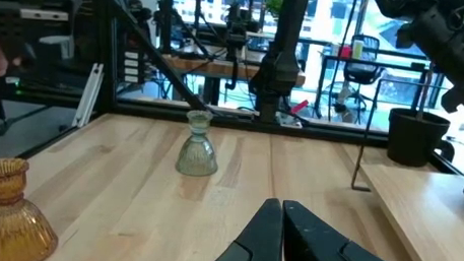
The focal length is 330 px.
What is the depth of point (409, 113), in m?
0.720
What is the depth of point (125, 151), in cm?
57.3
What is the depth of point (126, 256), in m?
0.337
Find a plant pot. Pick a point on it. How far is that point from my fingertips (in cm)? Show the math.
Where the fingertips would meet: pixel (288, 218), depth ~ 10.9 cm
Plant pot: pixel (415, 135), depth ~ 66.9 cm
Forward = object depth - fingertip depth = 66.9 - 10.9 = 56.0 cm
Right of the fingertips ~ 31.4 cm
Down from the fingertips ~ -7.3 cm
Total distance = sqrt(forward**2 + right**2 + down**2) = sqrt(56.0**2 + 31.4**2 + (-7.3)**2) = 64.6 cm
